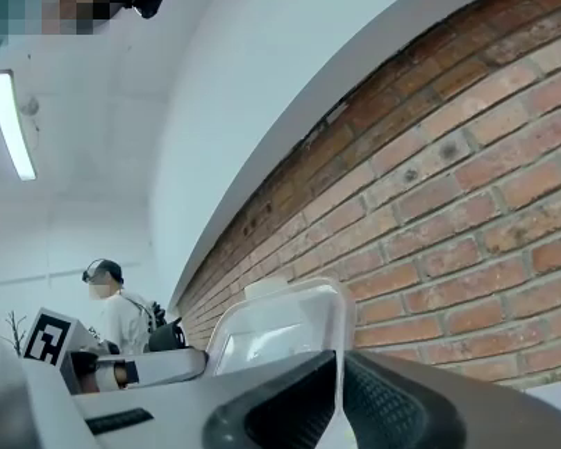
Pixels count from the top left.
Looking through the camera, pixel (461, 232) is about 0.276 m away.
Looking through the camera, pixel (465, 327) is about 0.253 m away.
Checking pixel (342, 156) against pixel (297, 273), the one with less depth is pixel (342, 156).
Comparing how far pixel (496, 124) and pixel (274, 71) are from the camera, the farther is pixel (274, 71).
